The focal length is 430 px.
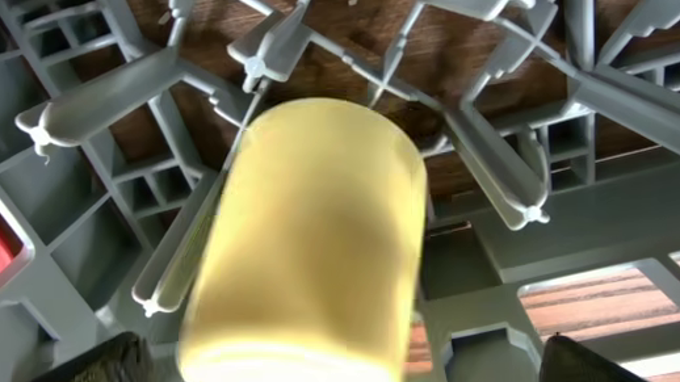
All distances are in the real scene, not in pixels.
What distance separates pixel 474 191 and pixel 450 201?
0.041ft

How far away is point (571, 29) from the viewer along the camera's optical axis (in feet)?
0.532

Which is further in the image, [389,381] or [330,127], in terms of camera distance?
[330,127]

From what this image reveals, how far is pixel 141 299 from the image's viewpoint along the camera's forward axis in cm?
11.8

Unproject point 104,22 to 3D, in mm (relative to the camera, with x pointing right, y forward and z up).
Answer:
(-89, 162, 64)

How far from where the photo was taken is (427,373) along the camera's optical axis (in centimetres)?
14.0

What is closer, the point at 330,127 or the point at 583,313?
the point at 330,127

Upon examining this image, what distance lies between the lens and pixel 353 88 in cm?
18.4

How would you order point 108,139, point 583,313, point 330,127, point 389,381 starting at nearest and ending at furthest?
1. point 389,381
2. point 330,127
3. point 108,139
4. point 583,313

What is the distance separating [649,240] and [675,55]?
2.87 inches

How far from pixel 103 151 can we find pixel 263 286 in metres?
0.126

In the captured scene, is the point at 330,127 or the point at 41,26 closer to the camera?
the point at 330,127

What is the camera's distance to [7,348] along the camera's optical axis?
135 mm

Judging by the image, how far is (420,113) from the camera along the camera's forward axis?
18.7cm

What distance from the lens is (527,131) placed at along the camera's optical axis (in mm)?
173

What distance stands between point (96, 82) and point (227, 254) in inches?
2.44

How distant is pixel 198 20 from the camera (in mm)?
171

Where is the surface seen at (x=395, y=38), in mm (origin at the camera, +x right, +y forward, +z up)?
(20, 156, 55)

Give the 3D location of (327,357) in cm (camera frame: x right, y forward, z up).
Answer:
(-0.3, 9.6, -3.8)

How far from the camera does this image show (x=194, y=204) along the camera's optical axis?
6.40 inches

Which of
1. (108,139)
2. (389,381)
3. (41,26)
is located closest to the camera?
(389,381)

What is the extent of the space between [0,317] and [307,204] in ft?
0.348

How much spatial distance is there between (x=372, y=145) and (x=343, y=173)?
1.7 centimetres
